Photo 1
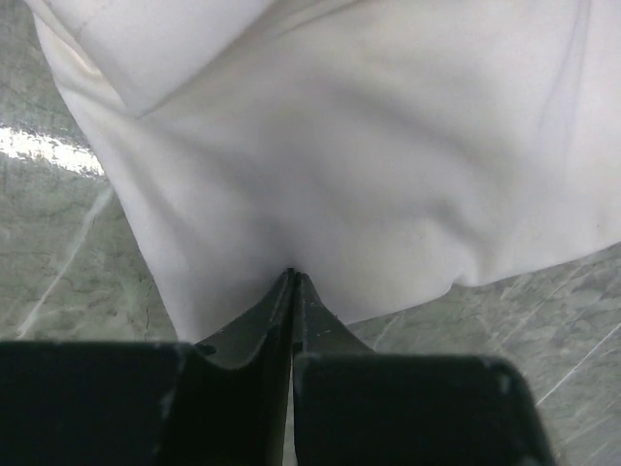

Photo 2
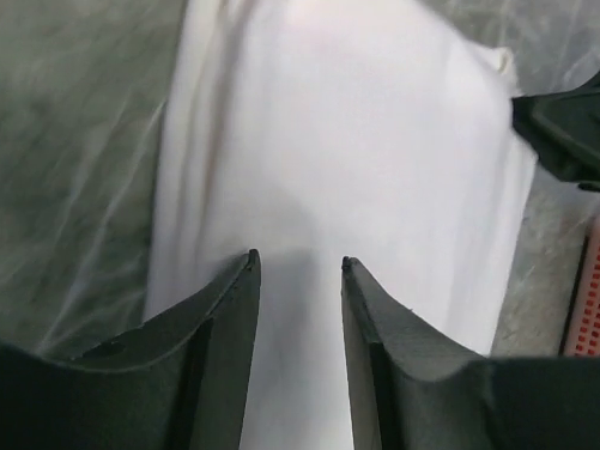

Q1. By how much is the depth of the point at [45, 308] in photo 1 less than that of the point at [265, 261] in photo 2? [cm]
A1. 3.3

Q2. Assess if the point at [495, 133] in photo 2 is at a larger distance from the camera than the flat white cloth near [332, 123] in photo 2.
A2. yep

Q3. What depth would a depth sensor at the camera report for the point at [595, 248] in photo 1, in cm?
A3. 17.9

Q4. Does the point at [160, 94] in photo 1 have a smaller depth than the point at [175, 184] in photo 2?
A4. yep

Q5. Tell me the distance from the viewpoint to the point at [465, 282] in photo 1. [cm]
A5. 16.8

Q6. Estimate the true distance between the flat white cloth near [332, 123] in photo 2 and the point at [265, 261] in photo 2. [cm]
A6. 5.7

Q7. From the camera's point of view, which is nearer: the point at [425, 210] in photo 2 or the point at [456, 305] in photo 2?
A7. point at [425, 210] in photo 2

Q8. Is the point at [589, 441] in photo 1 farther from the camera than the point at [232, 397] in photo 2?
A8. yep

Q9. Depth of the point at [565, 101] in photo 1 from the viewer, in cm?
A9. 14.2

